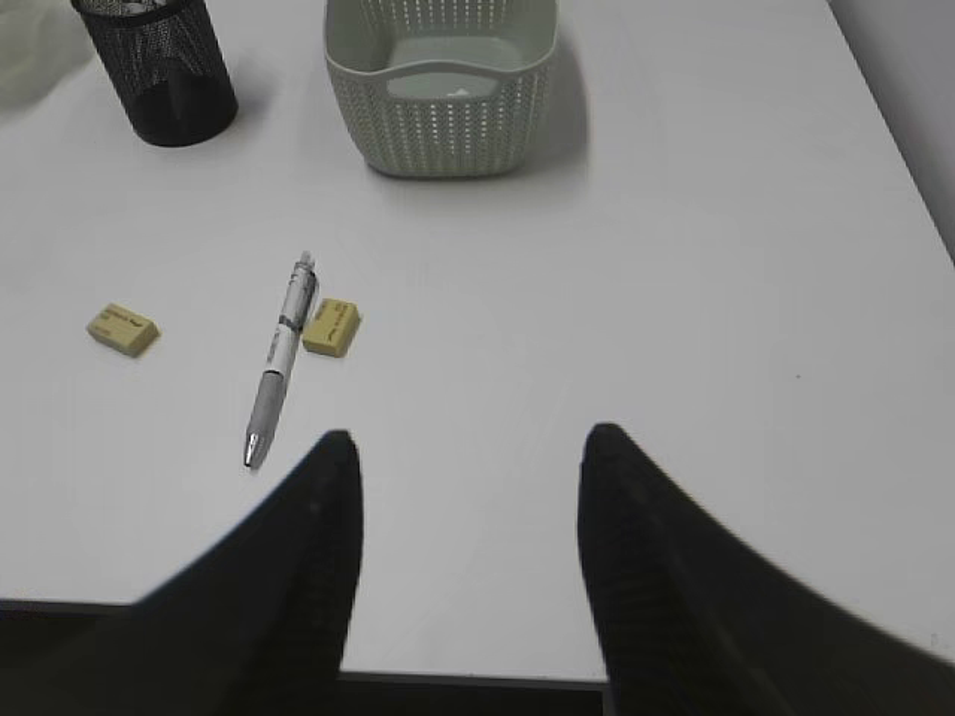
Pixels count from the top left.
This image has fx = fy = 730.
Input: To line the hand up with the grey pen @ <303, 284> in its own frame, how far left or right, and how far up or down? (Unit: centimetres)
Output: 9.5cm to the left / 8.0cm down
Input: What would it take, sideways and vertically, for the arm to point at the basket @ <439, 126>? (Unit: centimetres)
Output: 1.4cm to the left / 0.1cm up
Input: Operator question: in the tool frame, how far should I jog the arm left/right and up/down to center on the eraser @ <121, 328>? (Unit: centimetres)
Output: 19.1cm to the left / 9.5cm down
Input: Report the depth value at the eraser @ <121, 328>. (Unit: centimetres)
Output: 41.0cm
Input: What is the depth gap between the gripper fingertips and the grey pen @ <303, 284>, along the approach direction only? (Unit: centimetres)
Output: 30.7cm
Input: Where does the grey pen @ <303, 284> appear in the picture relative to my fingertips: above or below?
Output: above
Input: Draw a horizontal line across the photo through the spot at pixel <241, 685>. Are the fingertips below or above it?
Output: above
